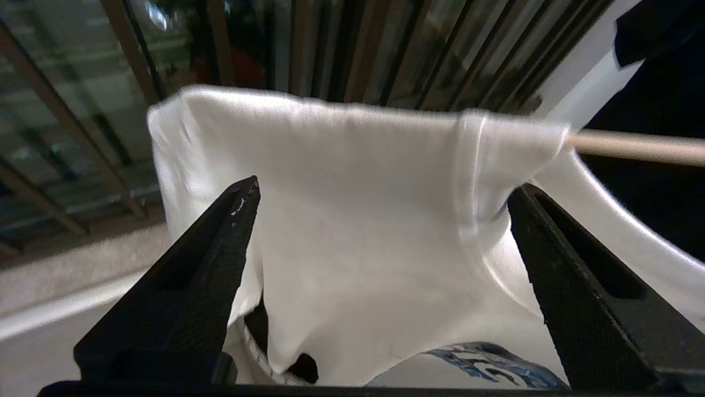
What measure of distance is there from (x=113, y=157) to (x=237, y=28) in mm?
366

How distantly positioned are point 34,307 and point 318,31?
88.1 centimetres

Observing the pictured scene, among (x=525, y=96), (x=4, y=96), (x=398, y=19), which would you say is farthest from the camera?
(x=525, y=96)

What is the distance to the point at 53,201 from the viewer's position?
720 mm

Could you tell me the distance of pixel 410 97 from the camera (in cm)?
95.5

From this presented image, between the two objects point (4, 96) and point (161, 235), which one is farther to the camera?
point (161, 235)

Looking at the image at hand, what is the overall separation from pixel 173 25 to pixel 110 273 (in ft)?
2.117

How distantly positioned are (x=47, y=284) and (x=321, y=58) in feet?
2.697

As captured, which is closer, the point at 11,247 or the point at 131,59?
the point at 131,59

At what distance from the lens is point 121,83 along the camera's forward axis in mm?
575

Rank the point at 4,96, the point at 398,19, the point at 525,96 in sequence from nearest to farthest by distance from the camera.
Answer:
the point at 4,96 < the point at 398,19 < the point at 525,96

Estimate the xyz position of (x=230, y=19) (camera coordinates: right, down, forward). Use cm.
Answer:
(-19.2, -28.7, 55.7)

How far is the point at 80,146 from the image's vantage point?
25.06 inches

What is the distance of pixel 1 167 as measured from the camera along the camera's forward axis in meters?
0.590

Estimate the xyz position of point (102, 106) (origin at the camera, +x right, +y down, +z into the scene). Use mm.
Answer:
(-422, -162, 595)

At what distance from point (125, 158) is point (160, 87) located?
19.9cm

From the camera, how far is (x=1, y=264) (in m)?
0.780

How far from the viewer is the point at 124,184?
0.775 m

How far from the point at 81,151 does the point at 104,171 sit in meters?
0.074

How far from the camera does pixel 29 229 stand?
765 millimetres

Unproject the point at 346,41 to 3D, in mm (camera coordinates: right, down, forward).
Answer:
(-13, -313, 690)

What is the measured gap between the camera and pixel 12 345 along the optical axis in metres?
0.945

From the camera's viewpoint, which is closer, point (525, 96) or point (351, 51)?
point (351, 51)
